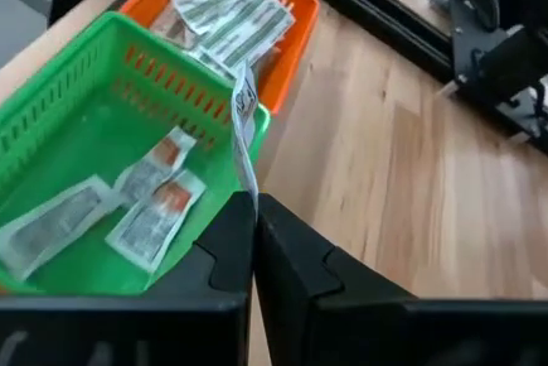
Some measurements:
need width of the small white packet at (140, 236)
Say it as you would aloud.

Three centimetres

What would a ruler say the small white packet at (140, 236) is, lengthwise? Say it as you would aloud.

Six centimetres

